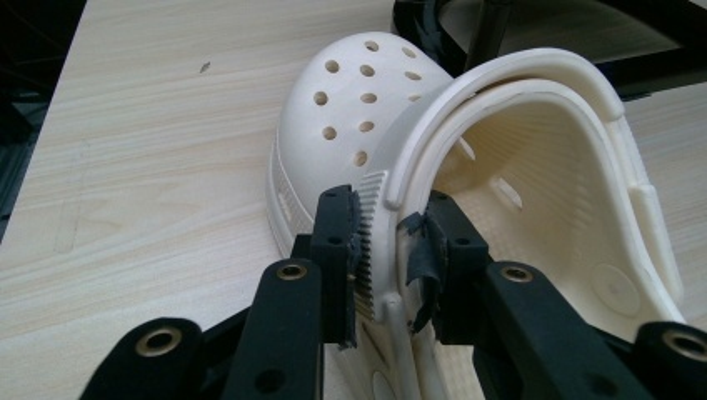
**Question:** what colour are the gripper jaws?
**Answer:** The gripper jaws are black.

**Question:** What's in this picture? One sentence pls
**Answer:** A black robotic gripper has its jaws around the edge of an off-white perforated clog on a light wood-grain surface.

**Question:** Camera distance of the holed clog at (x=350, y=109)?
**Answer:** 162 mm.

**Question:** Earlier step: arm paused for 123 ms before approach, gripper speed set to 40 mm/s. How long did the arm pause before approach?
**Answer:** It paused for 123 ms.

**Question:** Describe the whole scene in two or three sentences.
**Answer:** A black two-jaw gripper reaches in from the bottom of the frame, with its jaws on either side of the rim of an off-white clog-style shoe. The shoe sits on a pale wood-grain surface. Dark, shiny bars are visible behind it at the top right.

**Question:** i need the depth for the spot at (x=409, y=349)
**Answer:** 81 mm.

